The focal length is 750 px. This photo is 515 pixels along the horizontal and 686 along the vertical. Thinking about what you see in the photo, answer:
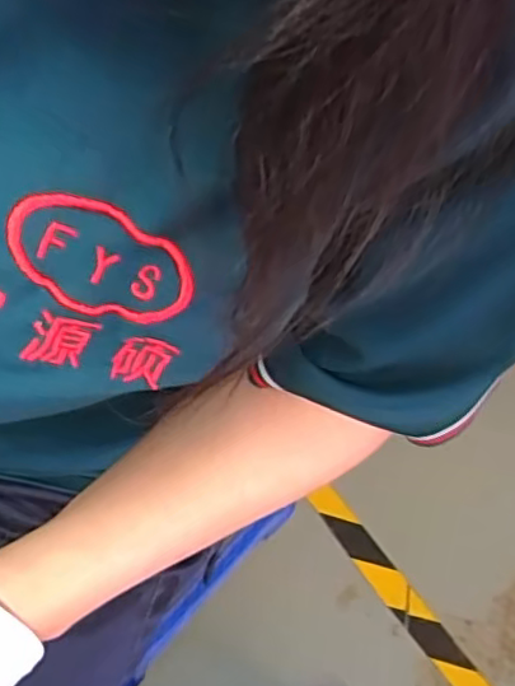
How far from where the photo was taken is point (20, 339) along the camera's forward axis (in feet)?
0.66

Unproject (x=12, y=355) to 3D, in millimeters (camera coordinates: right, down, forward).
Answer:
(-68, 4, 204)

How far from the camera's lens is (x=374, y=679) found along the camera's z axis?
0.92 metres

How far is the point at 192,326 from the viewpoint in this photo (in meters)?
0.21

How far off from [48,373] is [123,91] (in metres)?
0.08

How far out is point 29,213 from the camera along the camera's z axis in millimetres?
184

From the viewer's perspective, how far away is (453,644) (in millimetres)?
963

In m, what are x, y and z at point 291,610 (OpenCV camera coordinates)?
(0.045, 0.354, 0.964)

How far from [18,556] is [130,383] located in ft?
0.34

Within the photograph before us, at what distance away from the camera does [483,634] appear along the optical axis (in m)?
0.96

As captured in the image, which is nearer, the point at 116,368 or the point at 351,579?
the point at 116,368

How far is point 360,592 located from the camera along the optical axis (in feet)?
3.19

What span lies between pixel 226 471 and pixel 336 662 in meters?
0.72

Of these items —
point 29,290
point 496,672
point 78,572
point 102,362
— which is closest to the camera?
point 29,290

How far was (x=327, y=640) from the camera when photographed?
0.94 metres

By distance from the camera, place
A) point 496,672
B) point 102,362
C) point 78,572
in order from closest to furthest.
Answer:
1. point 102,362
2. point 78,572
3. point 496,672

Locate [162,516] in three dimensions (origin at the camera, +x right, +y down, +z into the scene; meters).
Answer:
(-0.039, 0.071, 0.300)

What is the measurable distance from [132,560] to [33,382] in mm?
114

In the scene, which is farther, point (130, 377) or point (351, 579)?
point (351, 579)

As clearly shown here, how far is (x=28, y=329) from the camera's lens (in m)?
0.20

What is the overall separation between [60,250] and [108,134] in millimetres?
31

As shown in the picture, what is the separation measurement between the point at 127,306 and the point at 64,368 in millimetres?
30
